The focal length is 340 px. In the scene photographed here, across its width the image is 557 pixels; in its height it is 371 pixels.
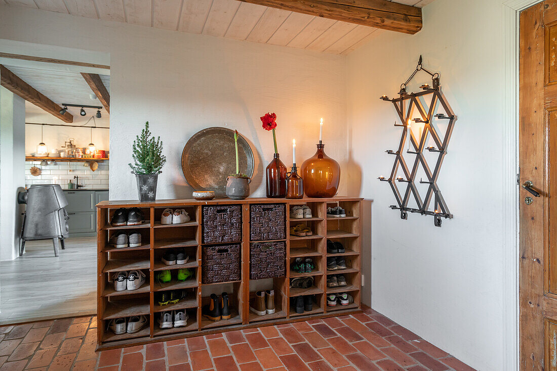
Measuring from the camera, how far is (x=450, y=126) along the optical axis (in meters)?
2.25

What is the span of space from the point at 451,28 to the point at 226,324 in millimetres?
2681

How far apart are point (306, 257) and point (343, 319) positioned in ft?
1.95

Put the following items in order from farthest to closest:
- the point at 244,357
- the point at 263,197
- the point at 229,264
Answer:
the point at 263,197, the point at 229,264, the point at 244,357

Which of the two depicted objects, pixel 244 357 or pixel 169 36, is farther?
pixel 169 36

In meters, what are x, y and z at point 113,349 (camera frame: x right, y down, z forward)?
(-1.14, 1.13, 2.35)

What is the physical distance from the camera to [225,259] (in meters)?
2.67

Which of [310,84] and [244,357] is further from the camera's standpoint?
[310,84]

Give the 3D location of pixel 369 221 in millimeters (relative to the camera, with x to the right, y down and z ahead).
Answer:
(834, 332, 3133)

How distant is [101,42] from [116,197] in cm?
124

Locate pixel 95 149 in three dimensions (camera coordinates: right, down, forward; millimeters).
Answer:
(-3941, -782, 7371)

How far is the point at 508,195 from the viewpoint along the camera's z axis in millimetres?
1907

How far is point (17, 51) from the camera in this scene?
2762 mm

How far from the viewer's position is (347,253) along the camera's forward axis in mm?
3008

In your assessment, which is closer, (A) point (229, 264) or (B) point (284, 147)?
(A) point (229, 264)

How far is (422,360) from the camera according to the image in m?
2.21

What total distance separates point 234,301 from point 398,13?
2.65m

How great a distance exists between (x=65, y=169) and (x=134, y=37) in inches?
224

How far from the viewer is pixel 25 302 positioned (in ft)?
10.3

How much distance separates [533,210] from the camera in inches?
70.4

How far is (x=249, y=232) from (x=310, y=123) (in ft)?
4.27

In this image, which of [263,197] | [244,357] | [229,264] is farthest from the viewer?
[263,197]

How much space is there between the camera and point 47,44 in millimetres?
2600
